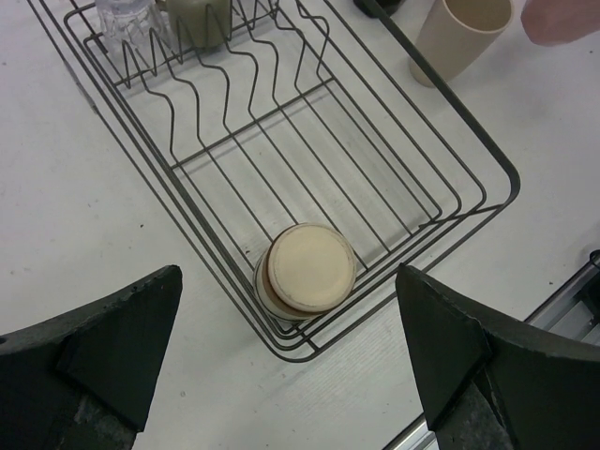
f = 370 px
Operator: On which side, left or right, of the fingers is the beige cup at (192, 18)?
Robot: left
